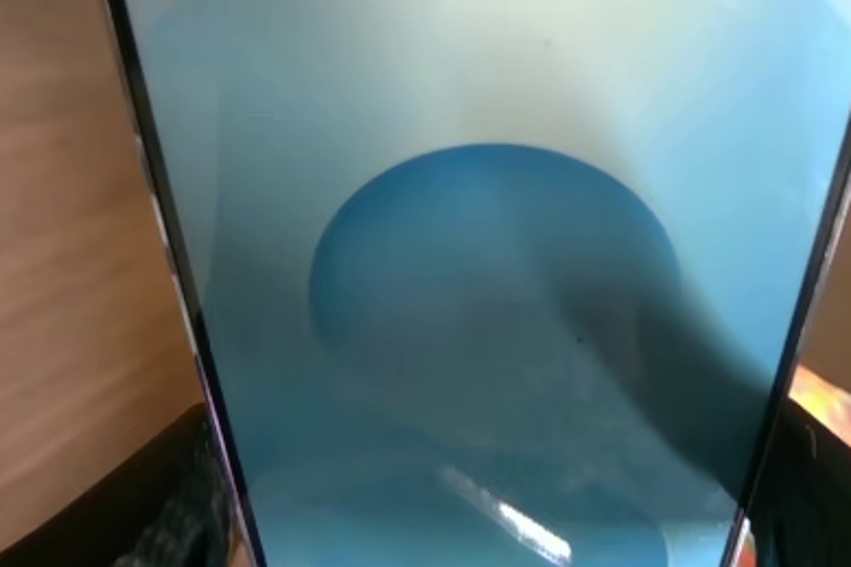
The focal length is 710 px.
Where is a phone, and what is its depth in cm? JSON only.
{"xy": [506, 58], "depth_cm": 7.1}
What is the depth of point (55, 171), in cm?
22.8
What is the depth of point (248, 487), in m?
0.099
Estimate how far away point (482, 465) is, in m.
0.096
